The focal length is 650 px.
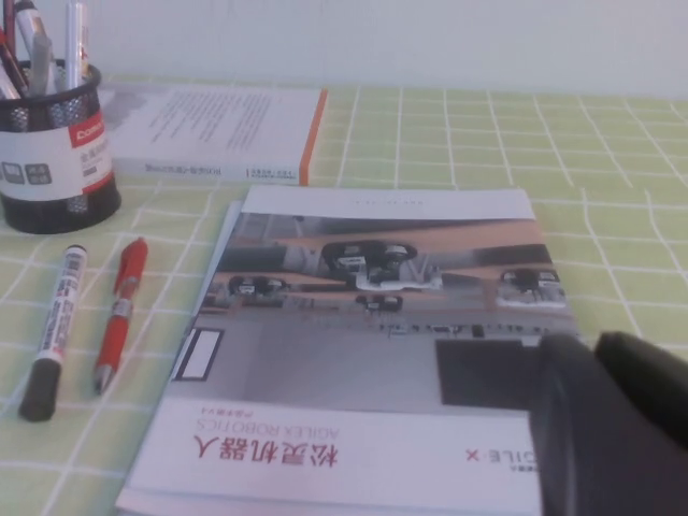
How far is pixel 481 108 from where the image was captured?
2.264ft

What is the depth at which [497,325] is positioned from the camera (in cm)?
36.6

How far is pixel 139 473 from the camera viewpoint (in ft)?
0.922

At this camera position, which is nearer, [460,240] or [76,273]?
[76,273]

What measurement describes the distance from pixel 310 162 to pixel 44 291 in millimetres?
234

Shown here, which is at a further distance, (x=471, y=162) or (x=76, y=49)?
(x=471, y=162)

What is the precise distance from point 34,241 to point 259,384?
0.768ft

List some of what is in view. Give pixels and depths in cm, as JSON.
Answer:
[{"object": "pen holder", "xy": [54, 149], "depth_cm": 44.6}, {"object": "robot booklet", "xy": [377, 323], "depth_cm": 36.9}]

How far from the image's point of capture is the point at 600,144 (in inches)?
24.06

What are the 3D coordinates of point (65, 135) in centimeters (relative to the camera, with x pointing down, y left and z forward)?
(-8.8, 18.4, 44.5)

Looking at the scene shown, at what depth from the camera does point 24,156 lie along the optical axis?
44.4 cm

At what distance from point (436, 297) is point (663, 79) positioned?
0.491 meters

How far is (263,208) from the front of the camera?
48.4 cm

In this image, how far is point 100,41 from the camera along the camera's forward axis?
0.769 m

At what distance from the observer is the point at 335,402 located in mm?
317

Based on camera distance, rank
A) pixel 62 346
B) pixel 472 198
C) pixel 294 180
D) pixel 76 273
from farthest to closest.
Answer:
pixel 294 180, pixel 472 198, pixel 76 273, pixel 62 346

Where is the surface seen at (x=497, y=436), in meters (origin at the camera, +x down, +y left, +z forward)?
(0.079, -0.074, 0.300)

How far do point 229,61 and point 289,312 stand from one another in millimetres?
482
